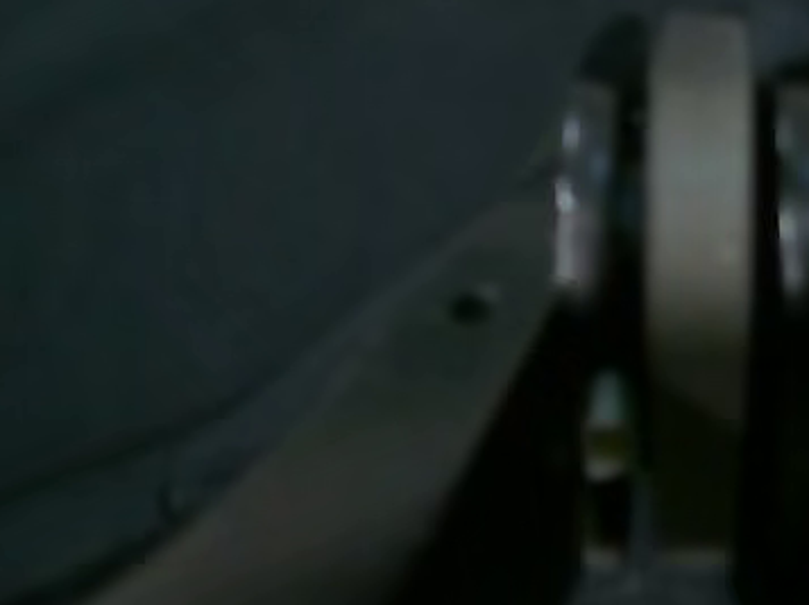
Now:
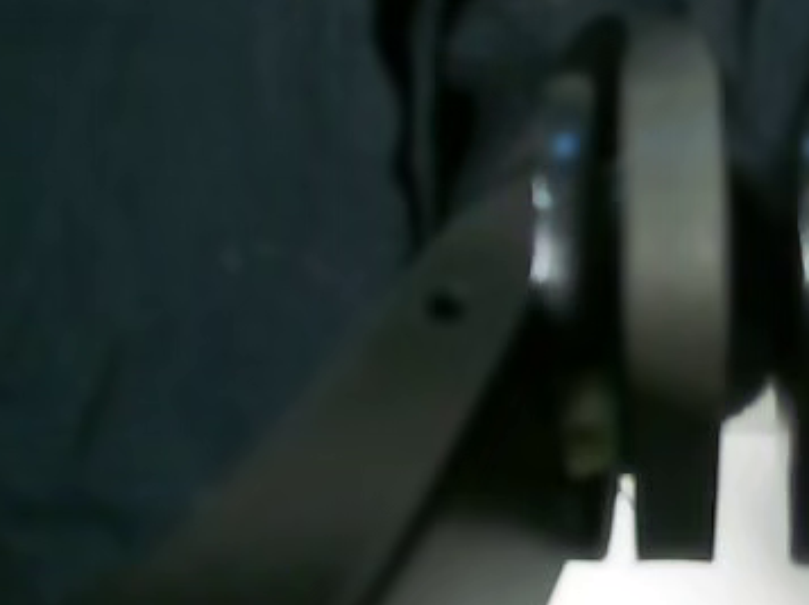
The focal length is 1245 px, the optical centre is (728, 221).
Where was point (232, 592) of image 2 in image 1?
on the gripper
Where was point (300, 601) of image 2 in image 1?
on the gripper
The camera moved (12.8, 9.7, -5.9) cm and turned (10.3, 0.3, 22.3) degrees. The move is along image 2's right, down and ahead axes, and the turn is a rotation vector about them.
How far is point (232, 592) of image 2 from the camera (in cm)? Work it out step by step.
Same point in image 1: it moves with the camera, so can't triangulate
Depth by eye ≈ 6.2 cm
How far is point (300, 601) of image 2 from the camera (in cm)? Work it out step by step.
Same point in image 1: it moves with the camera, so can't triangulate
Depth by eye ≈ 6.2 cm
